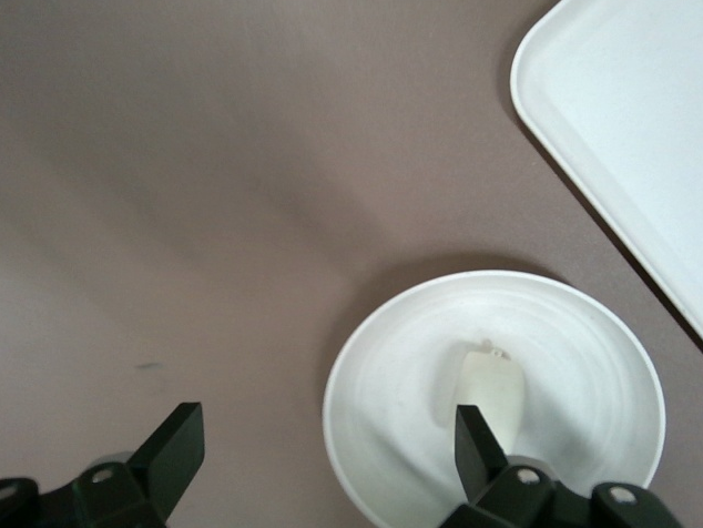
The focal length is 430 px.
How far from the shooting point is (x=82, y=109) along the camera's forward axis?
276 mm

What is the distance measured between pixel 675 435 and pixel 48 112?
0.449 meters

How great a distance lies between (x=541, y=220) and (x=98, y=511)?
0.792 ft

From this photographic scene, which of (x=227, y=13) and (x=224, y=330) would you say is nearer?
(x=227, y=13)

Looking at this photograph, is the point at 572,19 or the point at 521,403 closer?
the point at 572,19

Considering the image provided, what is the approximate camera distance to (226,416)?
0.308 metres

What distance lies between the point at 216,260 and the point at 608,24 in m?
0.259

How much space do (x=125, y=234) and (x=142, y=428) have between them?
0.483 ft

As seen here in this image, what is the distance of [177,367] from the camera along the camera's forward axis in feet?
1.002

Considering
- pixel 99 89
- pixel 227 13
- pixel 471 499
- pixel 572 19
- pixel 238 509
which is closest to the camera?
pixel 471 499

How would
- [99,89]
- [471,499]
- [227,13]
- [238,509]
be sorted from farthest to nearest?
1. [238,509]
2. [99,89]
3. [227,13]
4. [471,499]

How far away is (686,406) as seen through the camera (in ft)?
0.846

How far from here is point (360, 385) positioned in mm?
273

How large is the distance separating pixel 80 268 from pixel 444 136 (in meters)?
0.260

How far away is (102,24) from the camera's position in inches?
10.34

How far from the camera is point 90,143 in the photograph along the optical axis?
28.0cm

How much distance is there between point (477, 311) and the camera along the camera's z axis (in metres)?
0.261

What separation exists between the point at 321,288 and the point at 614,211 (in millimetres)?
178

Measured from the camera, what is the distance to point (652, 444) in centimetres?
24.3

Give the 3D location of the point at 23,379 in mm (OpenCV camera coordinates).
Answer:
(-251, 89, 328)

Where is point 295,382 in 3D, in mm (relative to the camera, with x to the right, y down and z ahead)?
(-38, 81, 295)

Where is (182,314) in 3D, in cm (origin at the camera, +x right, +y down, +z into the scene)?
(-11.6, 3.5, 29.6)

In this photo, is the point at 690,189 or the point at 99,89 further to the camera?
the point at 99,89
